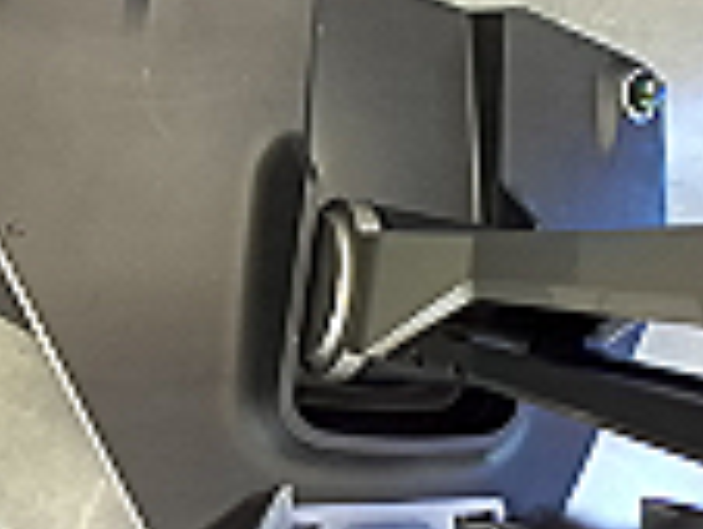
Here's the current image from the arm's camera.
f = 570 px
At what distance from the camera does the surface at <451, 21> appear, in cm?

57.9 cm

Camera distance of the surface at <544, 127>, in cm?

55.3 cm

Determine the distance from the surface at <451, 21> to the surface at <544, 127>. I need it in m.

0.147 m

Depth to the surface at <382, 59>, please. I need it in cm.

52.9 cm

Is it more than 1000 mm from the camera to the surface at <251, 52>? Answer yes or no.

no

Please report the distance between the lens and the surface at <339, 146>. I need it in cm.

48.6 cm

